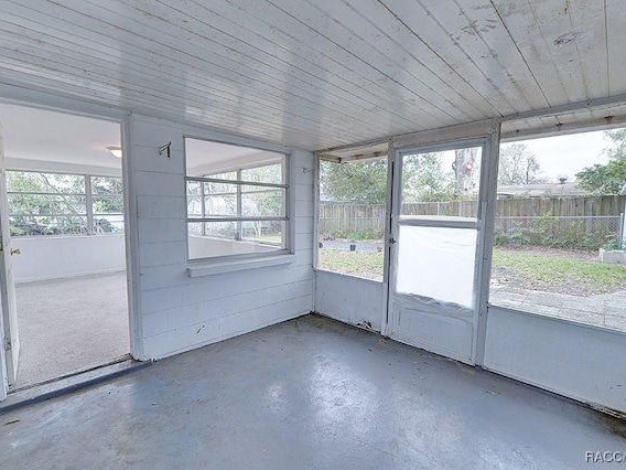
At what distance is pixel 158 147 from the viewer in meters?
2.86

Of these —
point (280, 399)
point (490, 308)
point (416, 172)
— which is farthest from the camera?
point (416, 172)

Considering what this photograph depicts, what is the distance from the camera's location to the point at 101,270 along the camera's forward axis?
6.72 m

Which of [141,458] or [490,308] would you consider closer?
[141,458]

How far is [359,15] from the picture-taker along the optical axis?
4.28 feet

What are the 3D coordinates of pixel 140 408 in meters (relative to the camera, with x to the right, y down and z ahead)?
(-1.22, 1.23, 2.22)

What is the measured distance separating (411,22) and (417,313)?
8.94 ft

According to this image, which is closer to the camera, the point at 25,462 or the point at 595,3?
the point at 595,3

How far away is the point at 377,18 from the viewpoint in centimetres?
131

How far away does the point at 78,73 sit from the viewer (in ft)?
6.25

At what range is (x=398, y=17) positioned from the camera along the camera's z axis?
131 cm

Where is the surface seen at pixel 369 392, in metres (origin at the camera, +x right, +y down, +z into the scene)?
(0.45, 1.24, 2.46)

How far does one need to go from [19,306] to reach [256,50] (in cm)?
508

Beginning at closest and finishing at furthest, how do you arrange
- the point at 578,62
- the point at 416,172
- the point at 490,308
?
the point at 578,62 → the point at 490,308 → the point at 416,172

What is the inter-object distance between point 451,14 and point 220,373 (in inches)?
114

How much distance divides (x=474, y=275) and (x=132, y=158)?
324cm

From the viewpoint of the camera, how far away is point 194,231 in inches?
130

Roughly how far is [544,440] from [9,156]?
8.36m

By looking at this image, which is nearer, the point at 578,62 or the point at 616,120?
the point at 578,62

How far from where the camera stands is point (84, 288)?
5.37 metres

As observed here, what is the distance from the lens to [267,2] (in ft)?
4.03

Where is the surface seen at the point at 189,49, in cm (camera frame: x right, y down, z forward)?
(-63, -94, 158)

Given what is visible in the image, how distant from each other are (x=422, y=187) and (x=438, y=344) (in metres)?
1.62
